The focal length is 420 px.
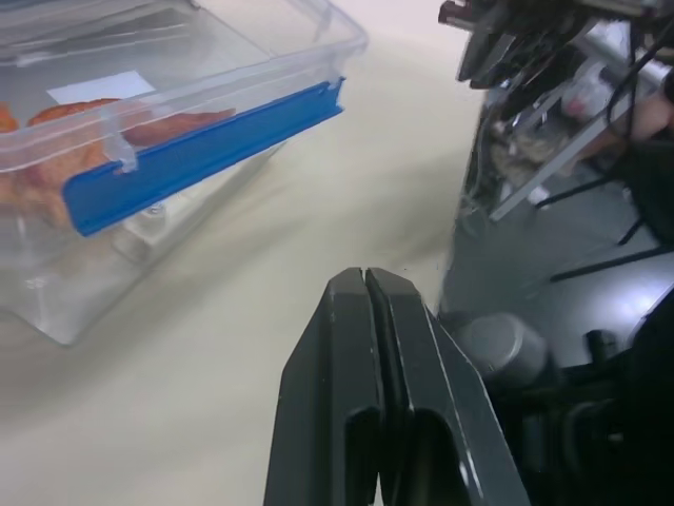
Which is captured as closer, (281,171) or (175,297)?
(175,297)

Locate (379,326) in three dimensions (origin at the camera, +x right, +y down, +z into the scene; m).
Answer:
(0.007, 0.012, 0.072)

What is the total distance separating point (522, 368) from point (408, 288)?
16.41 inches

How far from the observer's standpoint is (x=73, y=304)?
173mm

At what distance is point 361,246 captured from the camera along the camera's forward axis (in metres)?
0.256

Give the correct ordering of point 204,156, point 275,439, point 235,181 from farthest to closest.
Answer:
point 235,181 > point 204,156 > point 275,439

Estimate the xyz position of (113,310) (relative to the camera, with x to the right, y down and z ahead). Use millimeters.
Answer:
(-97, 24, 178)

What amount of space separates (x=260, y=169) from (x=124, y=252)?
0.099 m

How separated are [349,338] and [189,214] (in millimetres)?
177

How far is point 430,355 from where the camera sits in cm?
6.5

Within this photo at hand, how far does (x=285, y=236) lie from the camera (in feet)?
0.781

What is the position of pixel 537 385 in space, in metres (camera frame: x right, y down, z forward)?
(0.210, 0.137, 0.432)

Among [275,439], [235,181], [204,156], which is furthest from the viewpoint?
[235,181]

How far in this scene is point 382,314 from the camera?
0.073 m

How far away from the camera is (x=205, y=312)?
0.639 feet

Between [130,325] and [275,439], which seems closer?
[275,439]

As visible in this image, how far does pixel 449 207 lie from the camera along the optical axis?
1.004ft

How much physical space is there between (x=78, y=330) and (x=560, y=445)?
37.4cm

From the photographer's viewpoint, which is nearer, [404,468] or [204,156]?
[404,468]

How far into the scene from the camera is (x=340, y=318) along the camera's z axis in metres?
0.070

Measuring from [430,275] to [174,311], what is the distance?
15.2 centimetres

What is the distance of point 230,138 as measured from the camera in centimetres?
17.0
